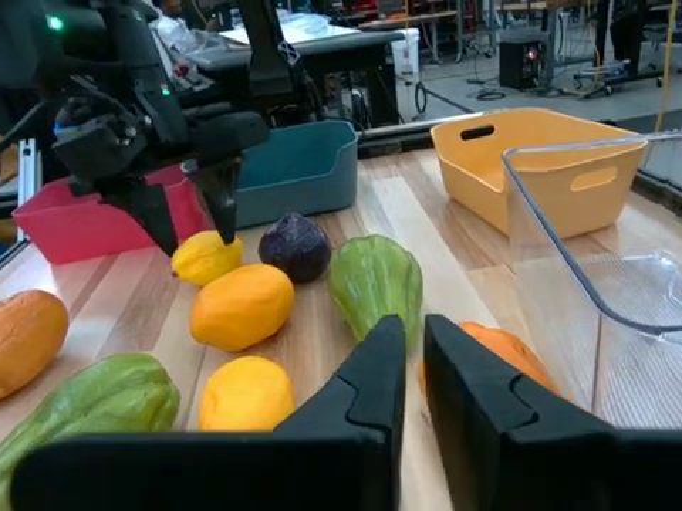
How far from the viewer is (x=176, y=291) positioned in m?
0.448

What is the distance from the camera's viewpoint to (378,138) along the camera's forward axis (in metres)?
0.757

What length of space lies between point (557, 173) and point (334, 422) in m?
0.368

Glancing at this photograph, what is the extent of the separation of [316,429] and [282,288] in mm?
290

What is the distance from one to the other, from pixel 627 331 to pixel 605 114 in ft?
13.792

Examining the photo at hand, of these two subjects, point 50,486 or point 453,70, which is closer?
point 50,486

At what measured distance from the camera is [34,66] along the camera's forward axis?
0.308m

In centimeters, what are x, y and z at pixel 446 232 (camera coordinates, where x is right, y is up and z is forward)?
(10.9, 2.4, 47.1)

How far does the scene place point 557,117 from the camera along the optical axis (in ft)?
1.675

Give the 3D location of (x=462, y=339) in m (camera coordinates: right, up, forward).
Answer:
(0.024, -0.017, 0.090)

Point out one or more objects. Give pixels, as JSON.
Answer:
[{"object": "clear basket", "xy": [648, 270]}]

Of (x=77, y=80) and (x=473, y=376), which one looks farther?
(x=77, y=80)

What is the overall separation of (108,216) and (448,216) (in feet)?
1.222

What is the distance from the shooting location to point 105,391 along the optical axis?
25.3 centimetres

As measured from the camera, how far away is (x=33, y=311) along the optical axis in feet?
1.155

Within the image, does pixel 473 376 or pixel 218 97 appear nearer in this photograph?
pixel 473 376

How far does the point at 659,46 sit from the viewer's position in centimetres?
435.8

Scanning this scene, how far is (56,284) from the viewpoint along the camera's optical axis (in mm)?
499
